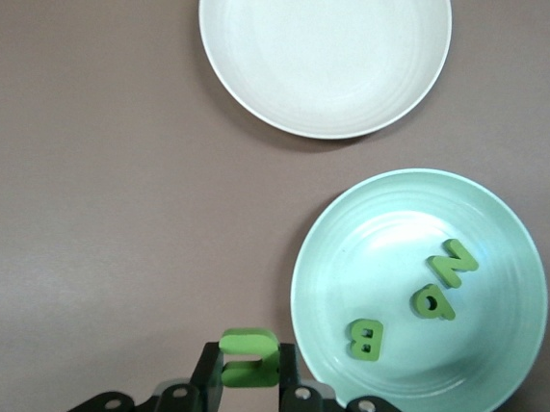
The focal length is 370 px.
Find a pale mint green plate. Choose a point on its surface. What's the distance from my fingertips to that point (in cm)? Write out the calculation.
Where the fingertips would meet: at (250, 376), depth ≈ 16.4 cm
Pale mint green plate: at (445, 371), depth ≈ 29.8 cm
Forward = object depth − fingertip depth = 29.8 − 16.4 = 13.4 cm
Right of the fingertips ≈ 14.8 cm
Down from the fingertips ≈ 4.7 cm
Straight-line distance = √(forward² + right² + down²) = √(13.4² + 14.8² + 4.7²) = 20.5 cm
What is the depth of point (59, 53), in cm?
30.3
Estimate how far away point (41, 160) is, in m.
0.297
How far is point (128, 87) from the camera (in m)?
0.304
